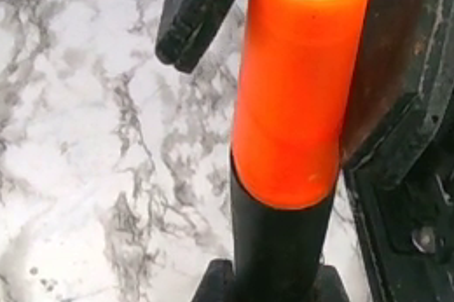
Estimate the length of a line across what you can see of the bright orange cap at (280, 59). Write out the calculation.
True size: about 1.4 cm
Edge pixels: (242, 53), (351, 72)
Size in pixels = sqrt((351 - 242)^2 + (72 - 53)^2) = 111 px
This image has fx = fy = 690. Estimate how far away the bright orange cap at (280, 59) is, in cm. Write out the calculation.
Depth = focal length * true size / size in pixels = 690 * 1.4 / 111 = 8.7 cm
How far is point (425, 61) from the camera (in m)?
0.09
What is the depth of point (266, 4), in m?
0.08
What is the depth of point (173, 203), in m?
0.59
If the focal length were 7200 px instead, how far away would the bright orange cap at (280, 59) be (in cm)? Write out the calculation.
Depth = focal length * true size / size in pixels = 7200 * 1.4 / 111 = 90.8 cm
